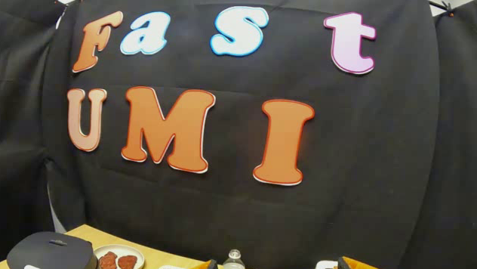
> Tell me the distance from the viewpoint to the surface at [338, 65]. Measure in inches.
28.7 in
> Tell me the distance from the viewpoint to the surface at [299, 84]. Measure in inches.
29.6 in
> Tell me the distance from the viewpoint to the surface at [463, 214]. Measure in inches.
18.0 in
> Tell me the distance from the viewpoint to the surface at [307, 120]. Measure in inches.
29.3 in
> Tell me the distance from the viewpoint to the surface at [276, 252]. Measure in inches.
29.8 in
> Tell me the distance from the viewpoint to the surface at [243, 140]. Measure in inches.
30.7 in
